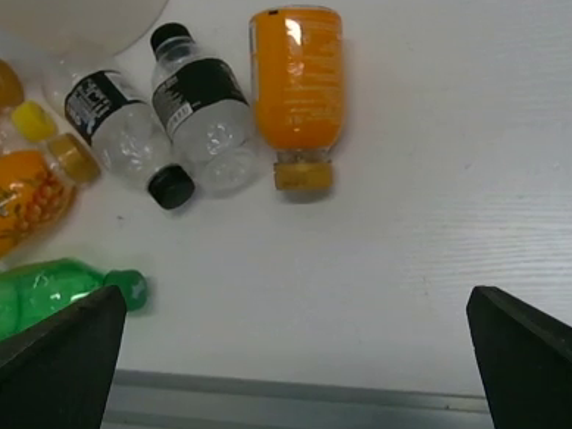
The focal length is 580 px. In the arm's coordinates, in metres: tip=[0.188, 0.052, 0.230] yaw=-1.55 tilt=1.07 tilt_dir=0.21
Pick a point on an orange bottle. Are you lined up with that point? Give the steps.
Orange bottle: at (296, 38)
Where the gripper would land if it went straight down: (421, 312)
Gap right in the image ≈ -0.059 m
Gap up in the image ≈ 0.169 m
Image right, in the arm's axes = (cos(yaw), sin(yaw)) = (cos(-1.55), sin(-1.55)) = (0.021, -1.000)
Image up, in the arm's axes = (-sin(yaw), cos(yaw)) = (1.000, 0.021)
Move = gap right × image right + gap up × image up = -0.059 × (0.021, -1.000) + 0.169 × (1.000, 0.021) = (0.168, 0.063) m
Goal = tip + move = (0.188, 0.052) + (0.168, 0.063) = (0.356, 0.115) m
Distance to move = √(0.168² + 0.063²) = 0.179 m
Lined up (within 0.02 m)? 0.179 ≥ 0.02, so no
